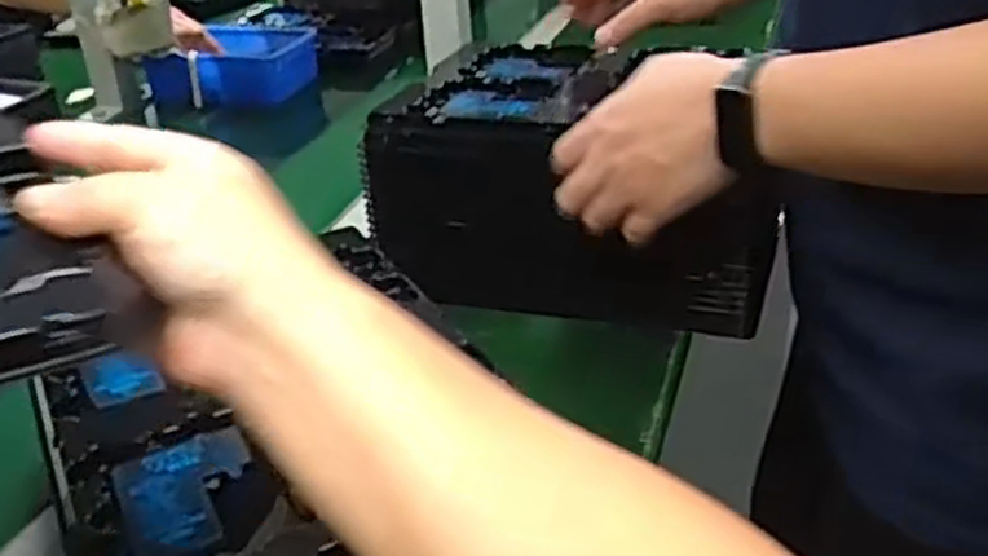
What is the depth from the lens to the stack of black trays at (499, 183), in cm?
82.6
